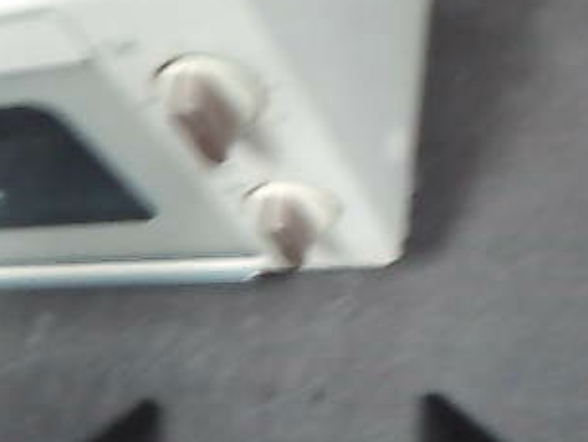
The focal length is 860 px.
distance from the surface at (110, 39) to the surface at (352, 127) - 10 cm.
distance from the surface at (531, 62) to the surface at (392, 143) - 12 cm.
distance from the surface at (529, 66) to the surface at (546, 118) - 4 cm.
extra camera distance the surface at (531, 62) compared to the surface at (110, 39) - 17 cm.
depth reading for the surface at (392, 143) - 37 cm.
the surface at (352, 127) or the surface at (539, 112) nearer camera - The surface at (352, 127).
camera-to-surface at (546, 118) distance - 42 cm.
